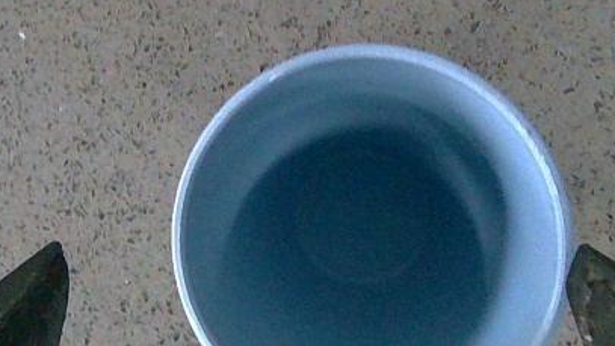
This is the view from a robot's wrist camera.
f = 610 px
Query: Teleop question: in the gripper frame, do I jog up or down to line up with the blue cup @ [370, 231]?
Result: Move the gripper down.
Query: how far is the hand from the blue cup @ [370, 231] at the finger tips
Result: Estimated at 4.7 in.
